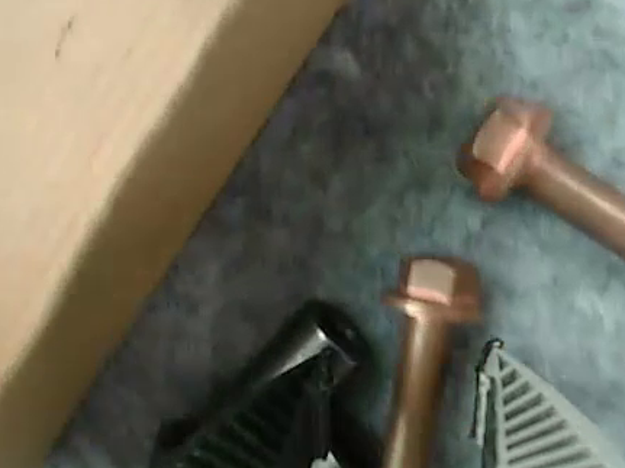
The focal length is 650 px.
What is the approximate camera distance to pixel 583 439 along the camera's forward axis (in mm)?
96

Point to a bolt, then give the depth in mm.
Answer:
(412, 418), 122 mm

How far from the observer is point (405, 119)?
126mm

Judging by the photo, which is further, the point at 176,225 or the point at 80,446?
the point at 80,446

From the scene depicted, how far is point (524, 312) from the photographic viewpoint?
12.7cm

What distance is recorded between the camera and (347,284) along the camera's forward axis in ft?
0.440

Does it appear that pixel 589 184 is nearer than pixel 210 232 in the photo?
Yes

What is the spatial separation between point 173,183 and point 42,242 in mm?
55

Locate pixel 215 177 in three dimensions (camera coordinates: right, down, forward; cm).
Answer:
(-1.8, -1.0, 12.5)

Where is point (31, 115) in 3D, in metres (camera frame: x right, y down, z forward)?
(-0.057, -0.024, 0.142)

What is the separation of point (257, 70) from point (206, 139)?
1.4cm

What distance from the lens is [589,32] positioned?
4.60 inches

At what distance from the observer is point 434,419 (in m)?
0.124

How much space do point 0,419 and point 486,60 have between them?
0.102 metres

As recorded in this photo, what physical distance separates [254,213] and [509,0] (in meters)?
0.063

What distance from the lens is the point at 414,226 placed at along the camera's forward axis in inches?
5.09

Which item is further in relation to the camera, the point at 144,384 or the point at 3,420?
the point at 144,384

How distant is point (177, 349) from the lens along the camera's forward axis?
0.145 metres
